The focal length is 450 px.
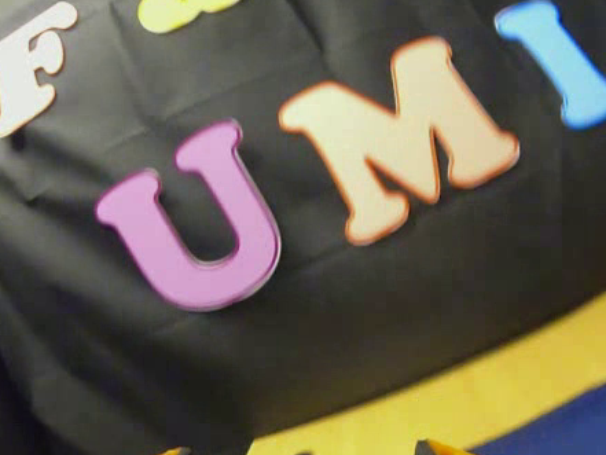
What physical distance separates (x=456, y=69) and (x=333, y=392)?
0.76 meters

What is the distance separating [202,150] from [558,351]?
0.76m

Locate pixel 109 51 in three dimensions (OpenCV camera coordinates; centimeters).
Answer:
(-37.2, -39.8, 73.9)

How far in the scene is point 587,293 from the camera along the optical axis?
77.2cm

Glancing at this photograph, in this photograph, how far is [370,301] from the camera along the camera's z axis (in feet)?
2.63

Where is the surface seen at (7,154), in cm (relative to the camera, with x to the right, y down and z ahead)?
(-62.9, -19.3, 78.0)

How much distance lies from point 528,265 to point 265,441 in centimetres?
68.5

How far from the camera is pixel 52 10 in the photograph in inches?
28.29

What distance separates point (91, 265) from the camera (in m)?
0.82

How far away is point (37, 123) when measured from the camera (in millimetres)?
766

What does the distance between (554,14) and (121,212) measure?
96.6cm

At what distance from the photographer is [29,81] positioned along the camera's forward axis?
2.465ft

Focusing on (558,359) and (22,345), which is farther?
(22,345)

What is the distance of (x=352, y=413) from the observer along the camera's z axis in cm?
81.7

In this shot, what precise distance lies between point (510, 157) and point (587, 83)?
0.853ft

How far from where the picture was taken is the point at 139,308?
2.712ft

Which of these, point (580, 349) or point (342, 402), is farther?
point (342, 402)

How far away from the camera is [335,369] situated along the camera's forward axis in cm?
83.4

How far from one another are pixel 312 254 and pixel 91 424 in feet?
2.40

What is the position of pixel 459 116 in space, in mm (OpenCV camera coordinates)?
(279, -230, 732)
